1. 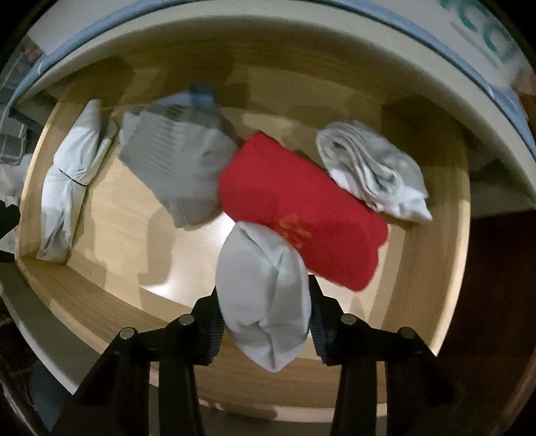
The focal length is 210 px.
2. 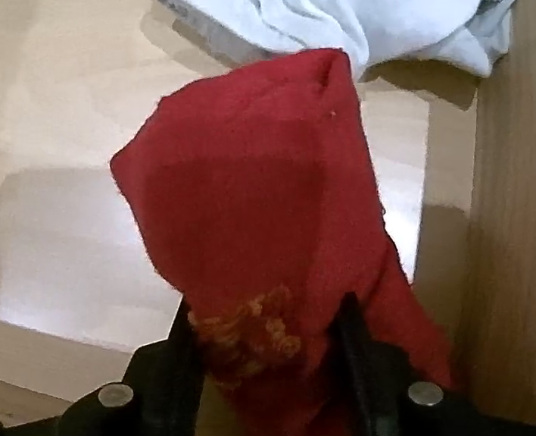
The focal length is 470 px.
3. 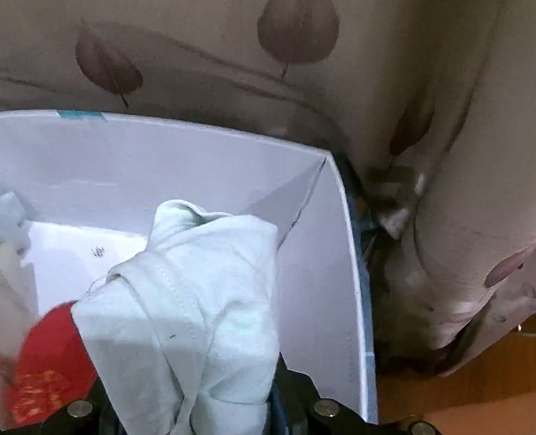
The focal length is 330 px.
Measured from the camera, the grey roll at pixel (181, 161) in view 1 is 12 cm away.
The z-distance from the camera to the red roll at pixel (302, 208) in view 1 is 12 cm.
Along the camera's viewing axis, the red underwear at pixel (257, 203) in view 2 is 8 cm out.
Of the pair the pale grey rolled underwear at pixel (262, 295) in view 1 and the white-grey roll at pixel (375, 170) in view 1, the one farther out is the white-grey roll.
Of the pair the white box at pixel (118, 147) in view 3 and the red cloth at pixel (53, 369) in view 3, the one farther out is the white box.
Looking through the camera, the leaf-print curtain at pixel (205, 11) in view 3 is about 19 cm away.
